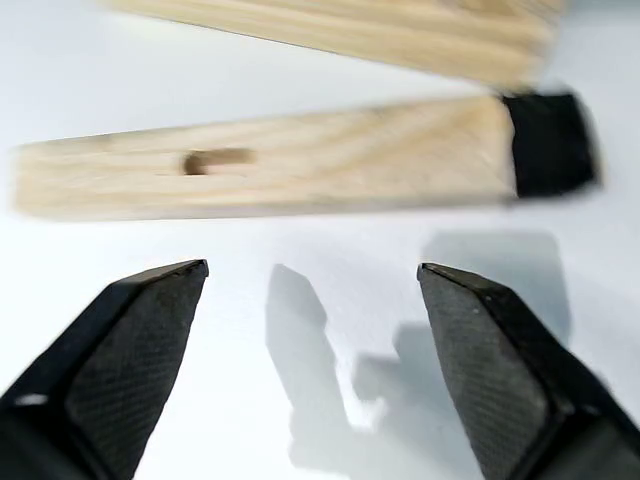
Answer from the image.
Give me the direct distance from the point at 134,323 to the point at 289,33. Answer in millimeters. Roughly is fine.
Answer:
approximately 161 mm
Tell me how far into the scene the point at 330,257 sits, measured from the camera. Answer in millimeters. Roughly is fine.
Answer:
approximately 128 mm
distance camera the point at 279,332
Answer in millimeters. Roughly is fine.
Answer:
approximately 126 mm
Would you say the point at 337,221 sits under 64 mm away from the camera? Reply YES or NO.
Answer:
NO
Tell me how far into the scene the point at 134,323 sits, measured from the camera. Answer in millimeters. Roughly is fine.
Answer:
approximately 64 mm
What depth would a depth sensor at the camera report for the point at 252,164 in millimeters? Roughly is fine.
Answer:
approximately 127 mm
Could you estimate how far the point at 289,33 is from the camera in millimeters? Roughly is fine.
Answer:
approximately 157 mm
